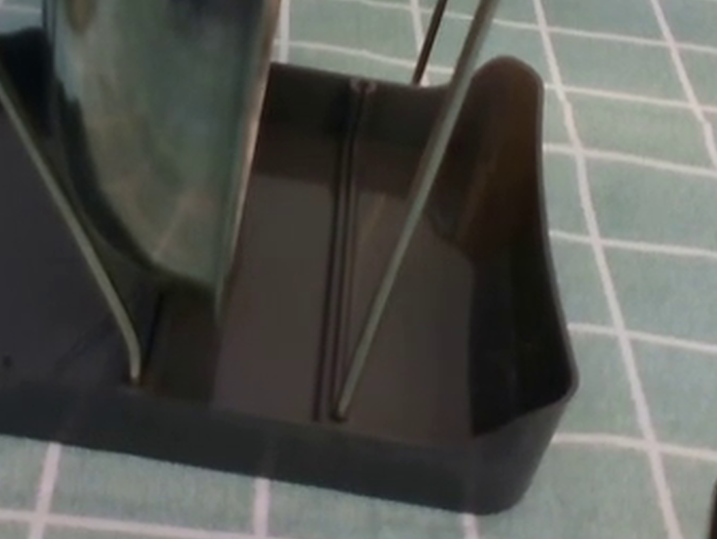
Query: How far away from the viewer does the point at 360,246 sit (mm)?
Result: roughly 440 millimeters
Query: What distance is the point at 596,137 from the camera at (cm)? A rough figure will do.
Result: roughly 52 centimeters
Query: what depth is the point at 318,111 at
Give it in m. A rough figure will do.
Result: roughly 0.48 meters
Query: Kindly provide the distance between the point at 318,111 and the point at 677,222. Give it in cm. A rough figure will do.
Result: roughly 14 centimeters
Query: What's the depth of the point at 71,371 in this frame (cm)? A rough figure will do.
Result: roughly 38 centimeters
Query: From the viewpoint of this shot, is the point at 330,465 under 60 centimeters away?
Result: yep
